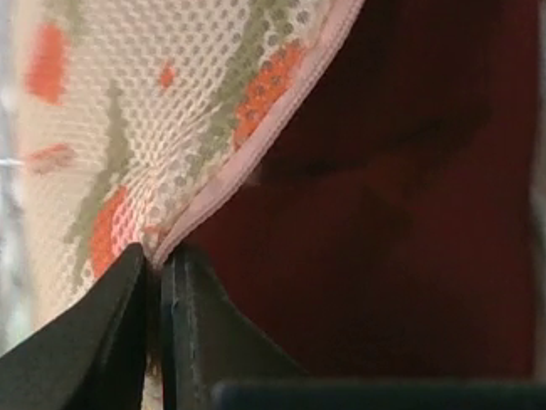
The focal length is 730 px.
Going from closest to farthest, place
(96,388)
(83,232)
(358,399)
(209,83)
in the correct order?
(358,399), (96,388), (209,83), (83,232)

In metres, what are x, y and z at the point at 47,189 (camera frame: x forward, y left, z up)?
(0.178, 0.057, 0.004)

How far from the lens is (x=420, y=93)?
0.199m

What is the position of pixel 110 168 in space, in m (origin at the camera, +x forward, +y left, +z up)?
(0.168, 0.039, 0.009)

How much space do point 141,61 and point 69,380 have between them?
0.322 feet

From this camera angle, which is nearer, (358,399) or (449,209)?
(358,399)

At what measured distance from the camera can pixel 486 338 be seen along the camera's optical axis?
0.204 metres

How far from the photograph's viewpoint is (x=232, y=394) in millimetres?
34

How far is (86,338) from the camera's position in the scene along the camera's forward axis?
91 mm

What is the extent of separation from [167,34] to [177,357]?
3.42 inches

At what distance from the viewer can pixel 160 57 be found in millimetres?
158

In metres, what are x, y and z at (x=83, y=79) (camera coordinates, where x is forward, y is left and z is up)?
(0.168, 0.045, 0.030)

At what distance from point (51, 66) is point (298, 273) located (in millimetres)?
91

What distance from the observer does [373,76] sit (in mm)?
200

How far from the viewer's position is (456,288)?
0.204m

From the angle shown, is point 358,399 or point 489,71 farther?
point 489,71

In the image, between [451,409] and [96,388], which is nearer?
[451,409]

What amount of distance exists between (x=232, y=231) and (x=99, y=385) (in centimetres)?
13.4

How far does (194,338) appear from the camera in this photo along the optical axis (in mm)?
93

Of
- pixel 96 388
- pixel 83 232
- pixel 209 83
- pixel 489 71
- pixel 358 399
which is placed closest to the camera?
pixel 358 399

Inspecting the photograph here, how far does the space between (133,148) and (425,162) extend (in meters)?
0.083

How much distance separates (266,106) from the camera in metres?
0.133
